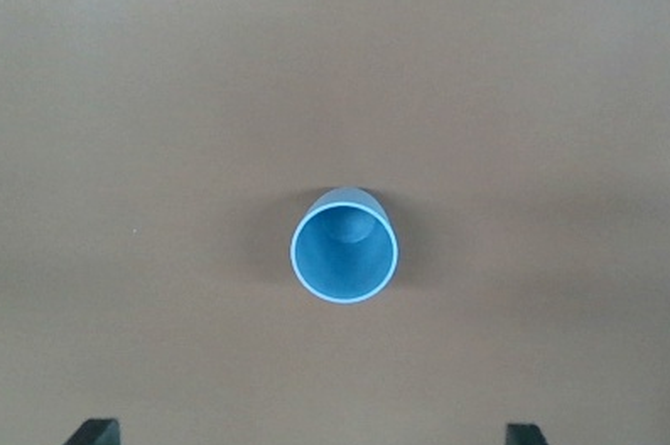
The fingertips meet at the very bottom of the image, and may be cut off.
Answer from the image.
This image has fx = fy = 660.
**aim check on the sky-blue cup at <345, 248>, tolerance 4.2 centimeters**
Yes

